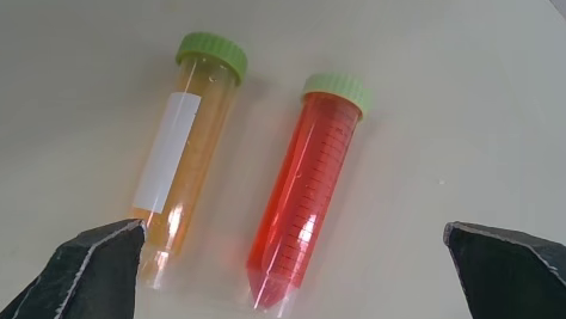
Question: To correct an aim that landed on the green cap near column 197, row 43 when the red tube was the target, which way in the image should it move, left or right?
Answer: right

Question: After a 180-degree roll of the camera about its lens axis, is the green cap near column 197, row 43 pictured to the right or left of the red tube?
Answer: right

